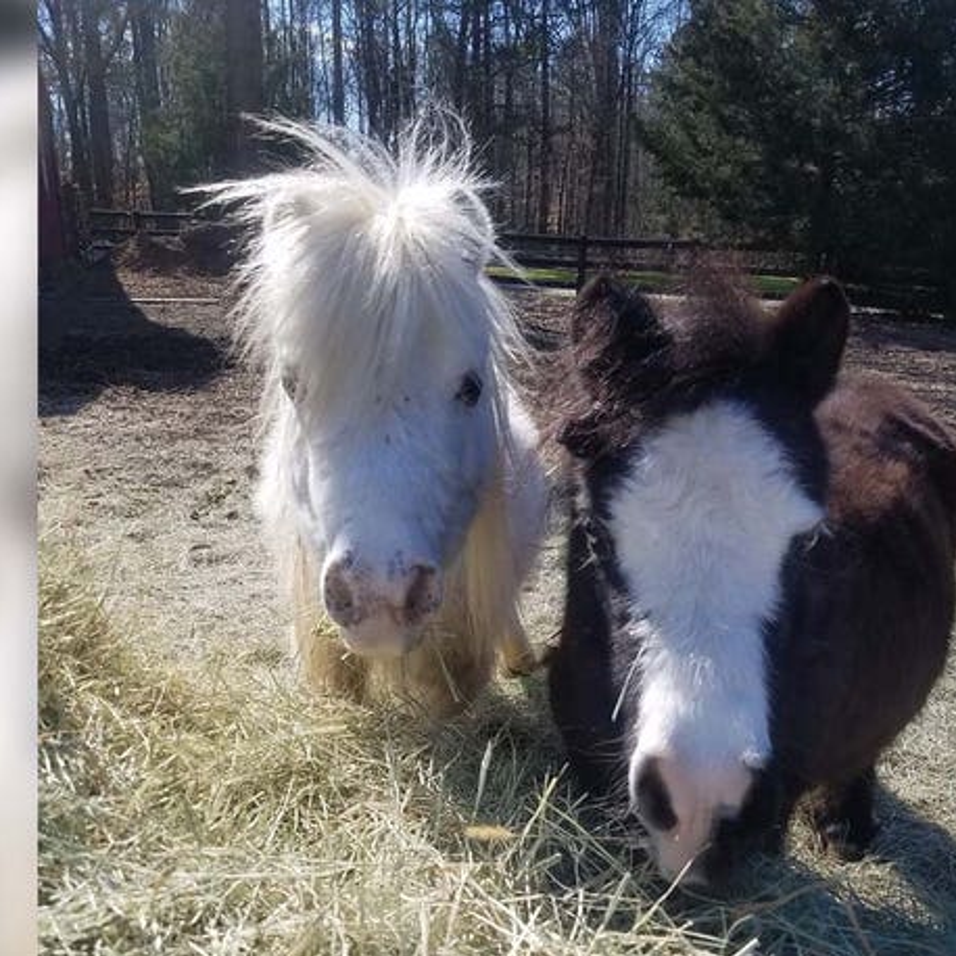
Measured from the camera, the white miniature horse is 117 cm away.
